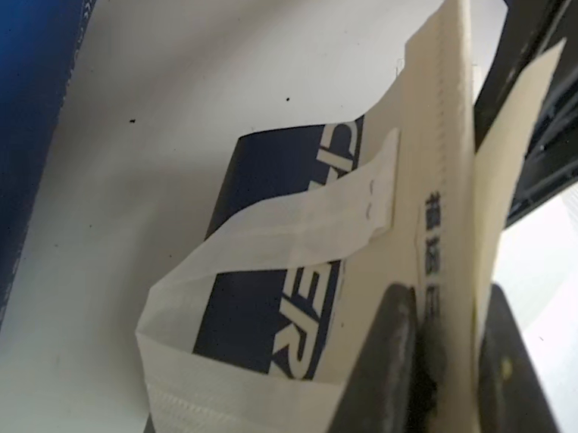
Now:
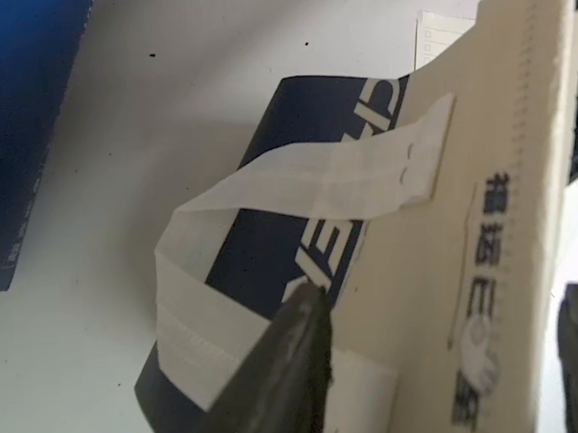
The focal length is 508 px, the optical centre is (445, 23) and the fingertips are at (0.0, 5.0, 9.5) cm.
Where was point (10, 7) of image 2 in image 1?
out of view
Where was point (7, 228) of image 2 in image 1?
out of view
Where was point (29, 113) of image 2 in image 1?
[7, 195]
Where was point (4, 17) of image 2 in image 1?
out of view
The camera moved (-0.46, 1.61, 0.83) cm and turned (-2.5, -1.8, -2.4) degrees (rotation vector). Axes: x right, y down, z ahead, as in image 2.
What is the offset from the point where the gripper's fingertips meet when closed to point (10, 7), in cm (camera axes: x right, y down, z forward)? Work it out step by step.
Match in image 1: out of view, so can't triangulate
Estimated depth ≈ 21.3 cm
Right of the camera = (x - centre x) · depth / focal length = (10 - 445) · 21.3 / 508 = -18.2 cm
Down from the camera = (y - centre y) · depth / focal length = (7 - 23) · 21.3 / 508 = -0.7 cm
Offset = (right, down, depth) - fingertips = (-18.2, -0.7, 21.3) - (0.0, 5.0, 9.5) = (-18.2, -5.7, 11.8) cm
If I closed now, would that point be between the fingertips? no
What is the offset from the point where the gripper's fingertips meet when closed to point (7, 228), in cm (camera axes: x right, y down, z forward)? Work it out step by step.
Match in image 1: out of view, so can't triangulate
Estimated depth ≈ 22.4 cm
Right of the camera ≈ -19.4 cm
Down from the camera ≈ 8.5 cm
Offset = (right, down, depth) - fingertips = (-19.4, 8.5, 22.4) - (0.0, 5.0, 9.5) = (-19.4, 3.5, 12.9) cm
If I closed now, would that point be between the fingertips? no
